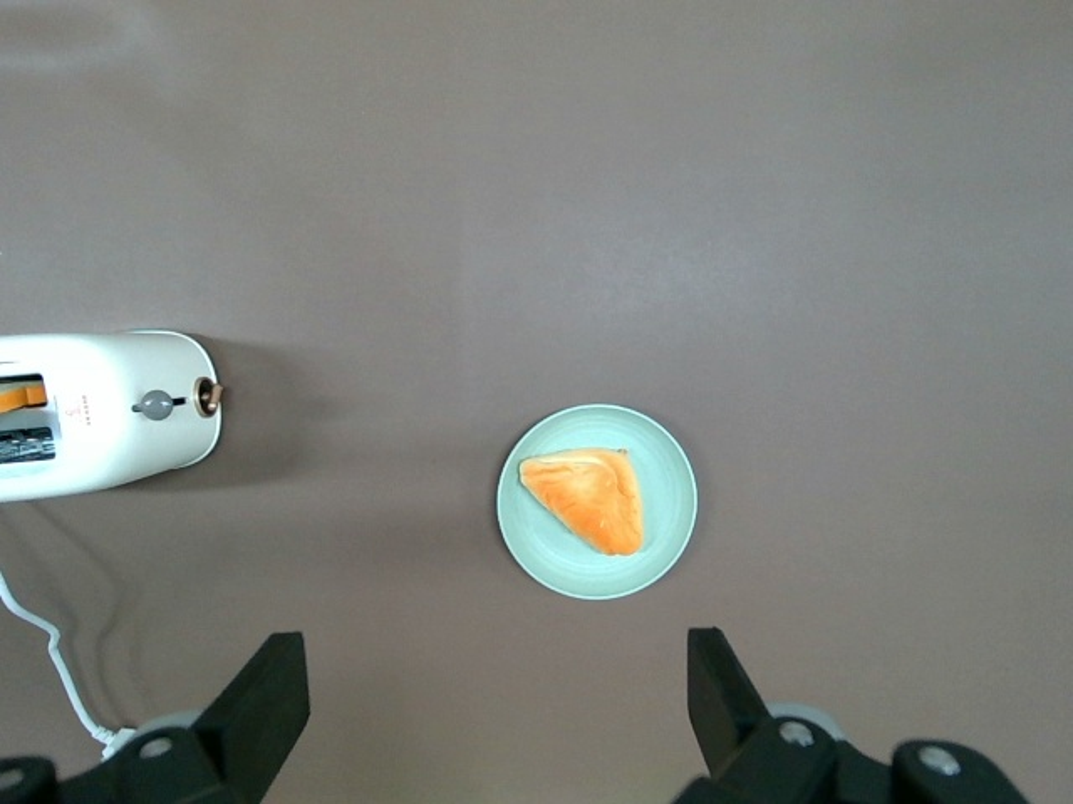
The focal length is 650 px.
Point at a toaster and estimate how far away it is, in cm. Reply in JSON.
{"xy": [101, 436], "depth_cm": 49.5}
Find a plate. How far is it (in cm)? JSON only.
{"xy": [671, 503], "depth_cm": 65.3}
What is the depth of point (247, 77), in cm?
62.6
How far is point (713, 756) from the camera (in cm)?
11.8
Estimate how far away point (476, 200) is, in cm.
63.8
